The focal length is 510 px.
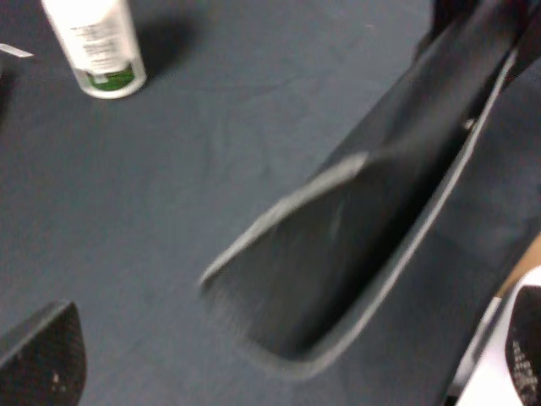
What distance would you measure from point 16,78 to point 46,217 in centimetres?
14.4

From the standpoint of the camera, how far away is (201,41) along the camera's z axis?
1.611 feet

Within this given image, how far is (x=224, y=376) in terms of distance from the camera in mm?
369

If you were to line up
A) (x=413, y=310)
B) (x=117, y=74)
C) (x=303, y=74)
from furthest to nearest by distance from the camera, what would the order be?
(x=303, y=74), (x=117, y=74), (x=413, y=310)

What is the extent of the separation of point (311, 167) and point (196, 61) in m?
0.151

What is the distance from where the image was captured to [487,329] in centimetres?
39.3

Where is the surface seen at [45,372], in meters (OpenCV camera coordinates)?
(-0.041, 0.032, 0.095)

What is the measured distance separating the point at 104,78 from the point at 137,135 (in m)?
0.053

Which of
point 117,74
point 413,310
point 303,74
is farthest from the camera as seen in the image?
point 303,74

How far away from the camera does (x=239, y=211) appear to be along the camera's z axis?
1.381 ft

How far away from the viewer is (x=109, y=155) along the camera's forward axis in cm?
43.8

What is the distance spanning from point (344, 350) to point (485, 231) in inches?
6.03

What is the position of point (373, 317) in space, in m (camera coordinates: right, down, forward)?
(0.078, 0.089, 0.390)

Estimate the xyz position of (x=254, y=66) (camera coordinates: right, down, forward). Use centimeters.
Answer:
(-1.5, -12.5, 48.2)

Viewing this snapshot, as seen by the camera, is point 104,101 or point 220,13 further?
point 220,13

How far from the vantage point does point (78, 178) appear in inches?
16.86

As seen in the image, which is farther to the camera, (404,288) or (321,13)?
(321,13)

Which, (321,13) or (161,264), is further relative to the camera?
(321,13)

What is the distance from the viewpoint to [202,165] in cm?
43.7

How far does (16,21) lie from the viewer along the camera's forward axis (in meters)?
0.492

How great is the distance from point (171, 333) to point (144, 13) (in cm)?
30.9

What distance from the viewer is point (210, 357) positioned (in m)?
0.374

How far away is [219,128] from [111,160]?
0.313 feet
